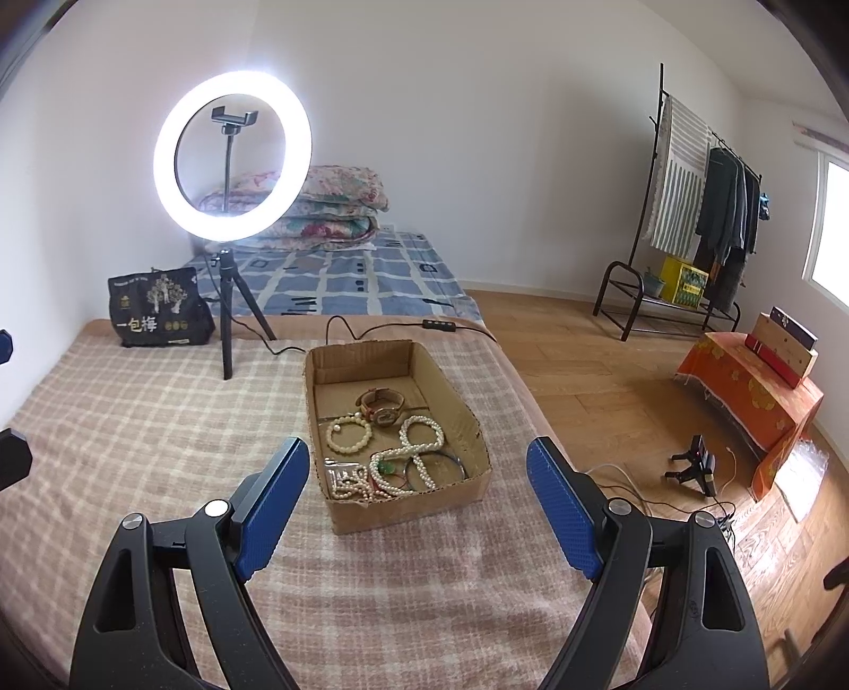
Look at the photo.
1. will need to grip the watch at pixel (390, 411), how wide is it
[meters]
Just about 0.060 m.
2. Which one is closer up, the clothes rack at pixel (635, 293) or the watch at pixel (390, 411)?
The watch is nearer.
3. Distance between the watch at pixel (390, 411) and the clothes rack at pixel (635, 293) please
[meters]
Best guess: 1.693 m.
4. Is the jewelry at pixel (355, 417) nearer to the camera than the cardboard box at pixel (340, 372), or the other way round?
The nearer one is the jewelry.
